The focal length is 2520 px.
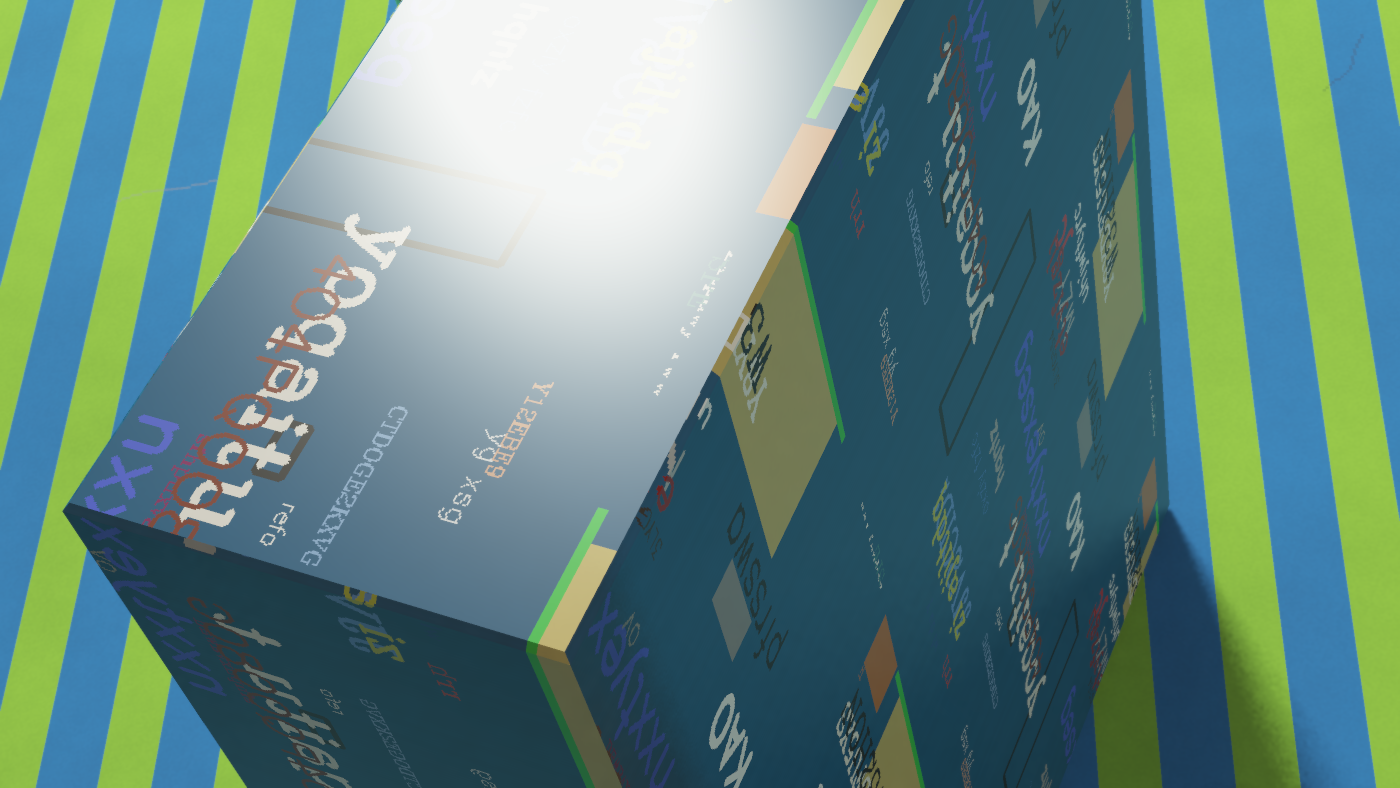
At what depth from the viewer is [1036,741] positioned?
0.420 meters

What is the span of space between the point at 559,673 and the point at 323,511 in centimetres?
3.1

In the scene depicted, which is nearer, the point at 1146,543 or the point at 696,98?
the point at 696,98

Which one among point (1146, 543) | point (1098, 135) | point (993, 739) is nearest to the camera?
point (1098, 135)

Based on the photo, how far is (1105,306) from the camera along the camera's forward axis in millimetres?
395

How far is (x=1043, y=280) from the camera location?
359 millimetres

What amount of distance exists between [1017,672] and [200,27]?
0.300 meters

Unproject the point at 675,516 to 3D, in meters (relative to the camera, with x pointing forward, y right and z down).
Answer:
(0.253, -0.002, 0.012)

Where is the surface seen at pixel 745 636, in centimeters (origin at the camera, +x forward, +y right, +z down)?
(28.0, 0.5, 2.7)

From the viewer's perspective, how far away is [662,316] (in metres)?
0.260

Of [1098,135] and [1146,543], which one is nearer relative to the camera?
[1098,135]

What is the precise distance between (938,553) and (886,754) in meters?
0.028

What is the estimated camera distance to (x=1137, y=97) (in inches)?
15.09

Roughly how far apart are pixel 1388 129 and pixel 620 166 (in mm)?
292

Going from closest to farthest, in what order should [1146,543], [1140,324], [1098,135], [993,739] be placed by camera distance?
1. [1098,135]
2. [993,739]
3. [1140,324]
4. [1146,543]

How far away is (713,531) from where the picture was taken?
0.264 meters

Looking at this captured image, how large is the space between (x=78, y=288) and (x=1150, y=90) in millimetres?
239

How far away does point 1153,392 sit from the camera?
0.441 m

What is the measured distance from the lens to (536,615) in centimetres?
24.1

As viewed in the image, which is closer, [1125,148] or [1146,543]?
[1125,148]

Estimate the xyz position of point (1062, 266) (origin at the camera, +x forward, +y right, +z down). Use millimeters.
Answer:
(366, 53, -19)

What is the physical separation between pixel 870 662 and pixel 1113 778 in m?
0.134

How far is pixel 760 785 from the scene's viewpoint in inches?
11.66
